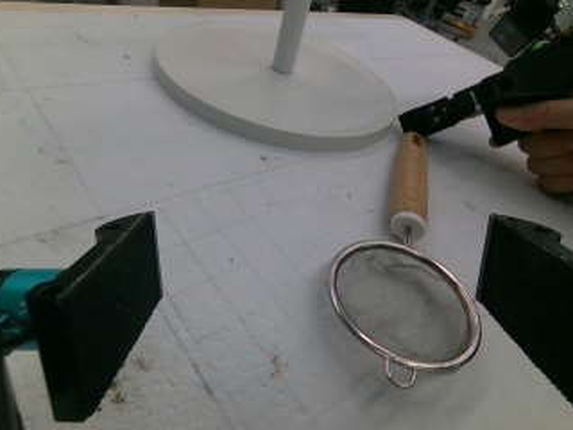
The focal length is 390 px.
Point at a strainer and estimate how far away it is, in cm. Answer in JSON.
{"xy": [401, 303], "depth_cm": 19.1}
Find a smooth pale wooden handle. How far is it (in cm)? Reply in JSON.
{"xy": [410, 180], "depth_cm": 24.3}
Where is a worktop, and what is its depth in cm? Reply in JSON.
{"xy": [36, 162], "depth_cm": 20.1}
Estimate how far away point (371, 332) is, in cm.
17.4
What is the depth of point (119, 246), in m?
0.082
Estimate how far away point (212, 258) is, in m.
0.183
